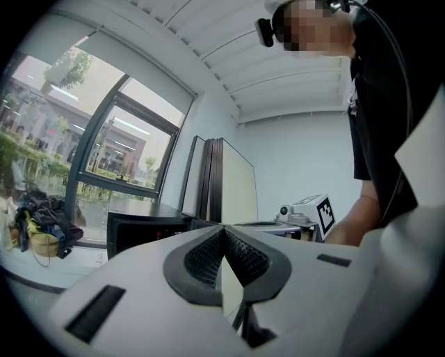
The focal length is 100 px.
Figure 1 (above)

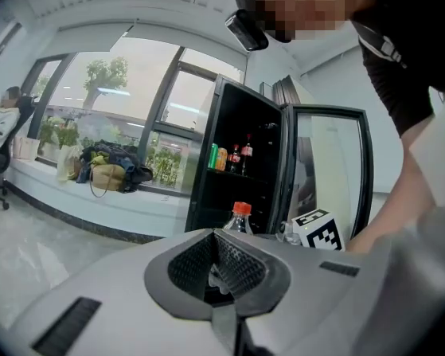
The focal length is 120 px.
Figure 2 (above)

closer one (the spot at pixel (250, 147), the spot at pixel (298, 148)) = the spot at pixel (298, 148)
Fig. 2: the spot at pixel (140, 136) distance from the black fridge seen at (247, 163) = 40 inches
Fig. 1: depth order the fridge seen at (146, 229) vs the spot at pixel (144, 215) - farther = the fridge seen at (146, 229)
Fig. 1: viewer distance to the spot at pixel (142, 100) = 33 inches
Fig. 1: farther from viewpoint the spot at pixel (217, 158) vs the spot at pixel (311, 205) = the spot at pixel (217, 158)
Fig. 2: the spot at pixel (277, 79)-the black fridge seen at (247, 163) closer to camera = the black fridge seen at (247, 163)
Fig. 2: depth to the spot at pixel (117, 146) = 35 inches
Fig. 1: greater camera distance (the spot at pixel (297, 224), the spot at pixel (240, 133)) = the spot at pixel (240, 133)
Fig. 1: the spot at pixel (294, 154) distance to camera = 53 inches
